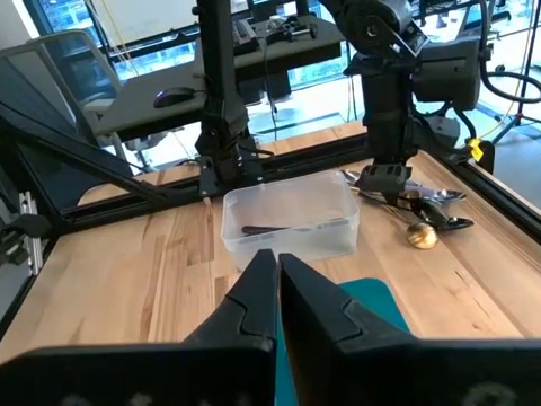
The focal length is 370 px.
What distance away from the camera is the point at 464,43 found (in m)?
0.40

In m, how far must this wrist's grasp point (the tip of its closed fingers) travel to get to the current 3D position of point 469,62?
0.39

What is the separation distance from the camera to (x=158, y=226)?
657mm

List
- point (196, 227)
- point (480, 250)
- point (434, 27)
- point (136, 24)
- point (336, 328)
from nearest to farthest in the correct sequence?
point (336, 328) < point (480, 250) < point (196, 227) < point (136, 24) < point (434, 27)

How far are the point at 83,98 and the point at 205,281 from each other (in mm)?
1838

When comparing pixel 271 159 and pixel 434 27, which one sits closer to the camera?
pixel 271 159

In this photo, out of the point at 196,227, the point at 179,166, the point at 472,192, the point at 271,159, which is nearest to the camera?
the point at 472,192

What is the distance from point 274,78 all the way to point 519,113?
6.665 feet

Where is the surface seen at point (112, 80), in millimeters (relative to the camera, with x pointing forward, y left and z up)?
(1983, 885, 683)

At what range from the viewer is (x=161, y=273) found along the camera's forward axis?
548 mm

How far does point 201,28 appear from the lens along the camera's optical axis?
53.0 cm

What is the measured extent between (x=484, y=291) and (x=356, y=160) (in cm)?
34.6

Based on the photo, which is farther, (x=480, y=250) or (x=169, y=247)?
(x=169, y=247)

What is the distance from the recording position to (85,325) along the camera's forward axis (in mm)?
488

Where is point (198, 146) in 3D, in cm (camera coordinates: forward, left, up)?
(65.9, 13.1, 10.3)

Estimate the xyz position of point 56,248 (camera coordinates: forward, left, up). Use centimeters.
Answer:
(66.3, 40.3, -8.6)

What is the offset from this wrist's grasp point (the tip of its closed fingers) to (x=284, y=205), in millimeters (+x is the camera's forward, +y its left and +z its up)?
(489, -18, 14)

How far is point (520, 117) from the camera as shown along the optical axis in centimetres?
232.4

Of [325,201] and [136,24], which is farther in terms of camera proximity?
[136,24]

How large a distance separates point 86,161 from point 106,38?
107.25 inches

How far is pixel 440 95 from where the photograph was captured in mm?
422

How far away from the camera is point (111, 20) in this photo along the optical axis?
9.051ft

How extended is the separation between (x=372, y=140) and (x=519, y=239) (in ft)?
0.71

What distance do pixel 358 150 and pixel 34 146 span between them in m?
0.58

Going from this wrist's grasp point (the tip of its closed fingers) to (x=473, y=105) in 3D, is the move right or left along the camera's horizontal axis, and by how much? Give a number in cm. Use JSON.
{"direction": "right", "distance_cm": 21.8}

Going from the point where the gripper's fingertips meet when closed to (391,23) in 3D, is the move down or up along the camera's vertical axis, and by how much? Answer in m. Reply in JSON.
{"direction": "up", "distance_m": 0.215}

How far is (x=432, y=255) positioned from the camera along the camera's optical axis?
0.48 m
